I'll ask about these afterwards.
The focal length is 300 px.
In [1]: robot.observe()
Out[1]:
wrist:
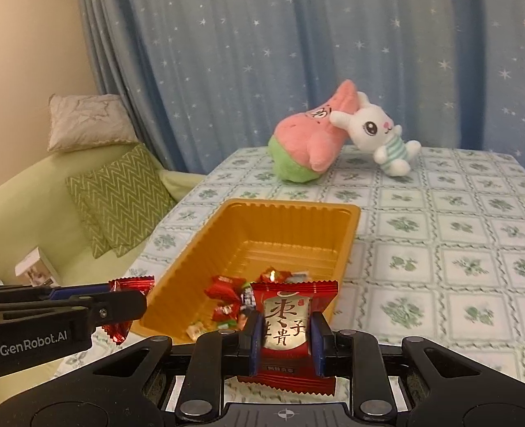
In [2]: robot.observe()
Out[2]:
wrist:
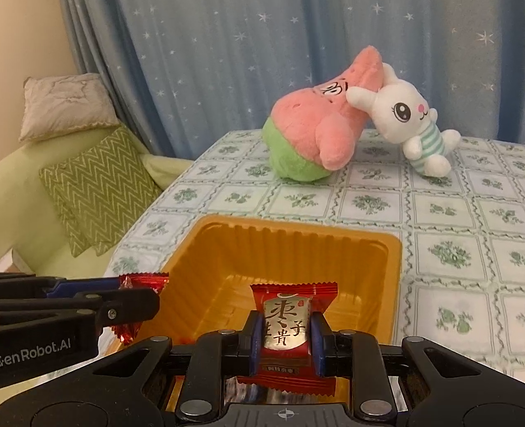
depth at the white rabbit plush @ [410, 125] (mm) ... 386
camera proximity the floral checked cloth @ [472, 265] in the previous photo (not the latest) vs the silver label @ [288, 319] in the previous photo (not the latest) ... silver label
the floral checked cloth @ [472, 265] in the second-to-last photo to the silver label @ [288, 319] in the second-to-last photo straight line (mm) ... 348
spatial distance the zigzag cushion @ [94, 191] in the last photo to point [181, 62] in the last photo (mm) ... 551
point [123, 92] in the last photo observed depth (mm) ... 1135
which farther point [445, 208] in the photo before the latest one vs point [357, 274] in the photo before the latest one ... point [445, 208] in the photo before the latest one
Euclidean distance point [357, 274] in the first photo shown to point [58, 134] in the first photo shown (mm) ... 1307
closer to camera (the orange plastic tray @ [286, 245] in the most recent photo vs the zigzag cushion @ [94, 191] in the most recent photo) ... orange plastic tray
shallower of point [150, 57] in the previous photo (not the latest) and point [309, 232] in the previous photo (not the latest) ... point [309, 232] in the previous photo (not the latest)
